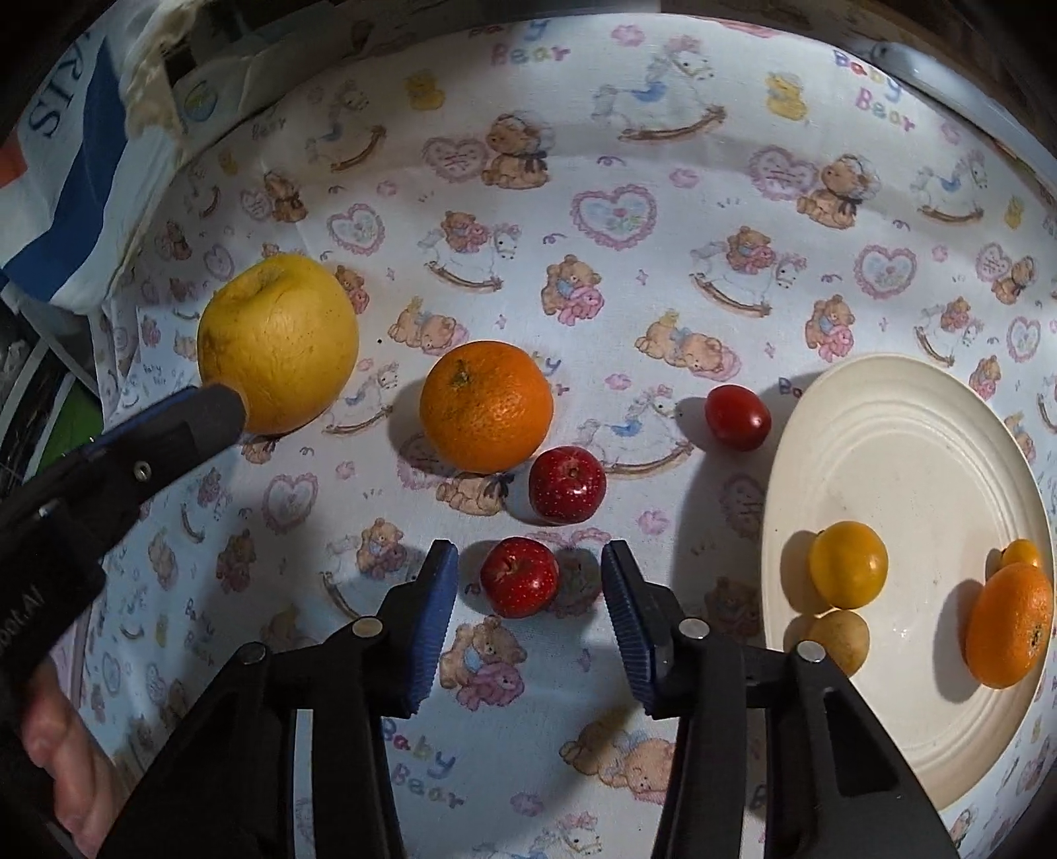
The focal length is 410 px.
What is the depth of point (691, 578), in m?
0.126
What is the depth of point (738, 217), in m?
0.131
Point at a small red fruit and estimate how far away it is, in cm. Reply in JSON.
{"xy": [519, 577], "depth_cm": 11.8}
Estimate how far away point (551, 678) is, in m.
0.117
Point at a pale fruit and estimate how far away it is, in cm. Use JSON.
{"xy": [839, 639], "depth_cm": 8.4}
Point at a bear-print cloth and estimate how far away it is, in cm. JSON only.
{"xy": [595, 199], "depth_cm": 14.5}
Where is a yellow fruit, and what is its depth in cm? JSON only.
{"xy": [847, 563], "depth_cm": 9.2}
